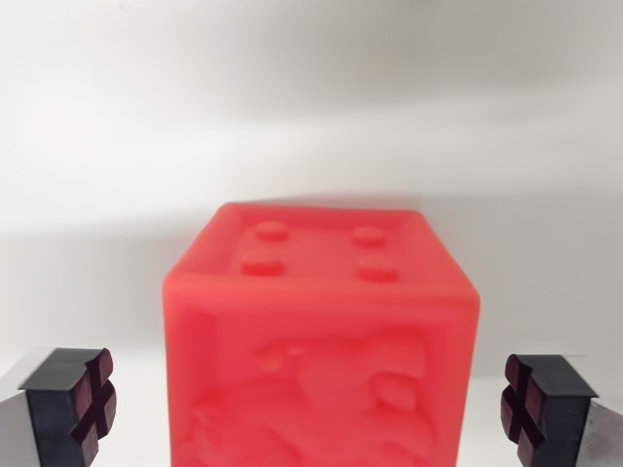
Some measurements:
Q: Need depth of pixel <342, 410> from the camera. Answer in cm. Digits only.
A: 9.1
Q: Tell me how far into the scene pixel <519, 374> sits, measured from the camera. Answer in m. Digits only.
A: 0.101
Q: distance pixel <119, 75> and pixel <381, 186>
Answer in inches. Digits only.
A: 2.8
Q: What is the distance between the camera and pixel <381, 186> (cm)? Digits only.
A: 13.2
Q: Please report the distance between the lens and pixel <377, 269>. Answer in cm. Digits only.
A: 9.5
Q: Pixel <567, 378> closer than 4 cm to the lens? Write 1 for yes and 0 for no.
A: 0
